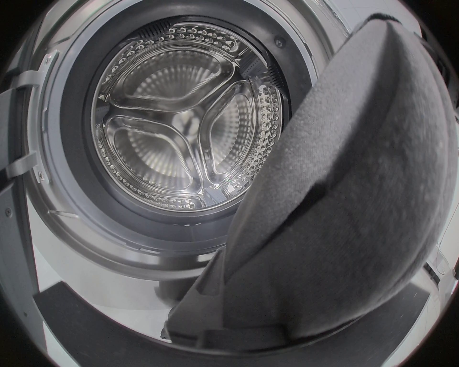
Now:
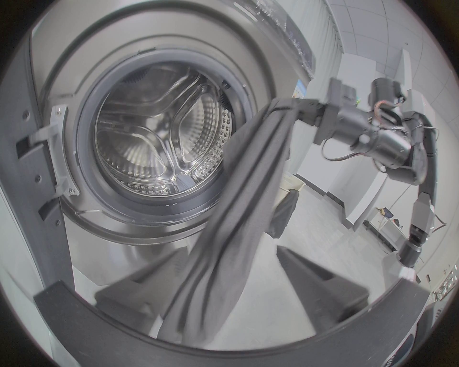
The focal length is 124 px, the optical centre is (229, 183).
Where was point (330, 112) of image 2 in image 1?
moved
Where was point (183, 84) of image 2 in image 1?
[216, 80]
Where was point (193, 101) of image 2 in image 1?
[227, 98]
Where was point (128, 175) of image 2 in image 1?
[148, 185]
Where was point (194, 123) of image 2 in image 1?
[228, 126]
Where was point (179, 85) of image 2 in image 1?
[211, 80]
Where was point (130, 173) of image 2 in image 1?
[151, 182]
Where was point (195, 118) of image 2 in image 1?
[229, 120]
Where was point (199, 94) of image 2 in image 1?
[234, 92]
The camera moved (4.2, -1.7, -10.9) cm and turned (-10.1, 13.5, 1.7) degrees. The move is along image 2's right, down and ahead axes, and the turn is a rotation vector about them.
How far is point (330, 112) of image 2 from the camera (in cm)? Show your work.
Match in image 1: it moved, so can't triangulate
Depth by eye ≈ 9.8 cm
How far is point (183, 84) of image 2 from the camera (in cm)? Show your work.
Match in image 1: (216, 80)
Lens distortion: too large to triangulate
Depth by eye ≈ 34.4 cm
